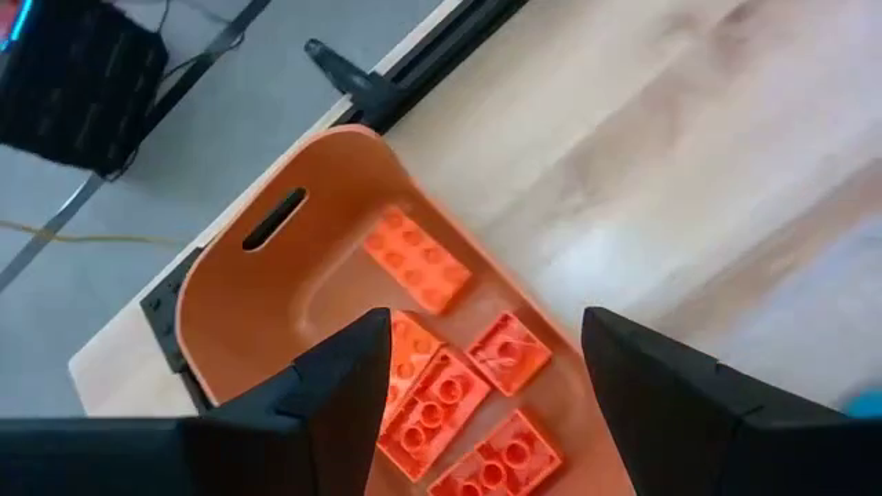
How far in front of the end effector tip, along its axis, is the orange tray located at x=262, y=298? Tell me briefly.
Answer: About 14.4cm, forward only.
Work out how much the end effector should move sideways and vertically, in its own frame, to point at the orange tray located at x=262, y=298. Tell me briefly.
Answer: It's 12.0cm left and 6.2cm down in the gripper's frame.
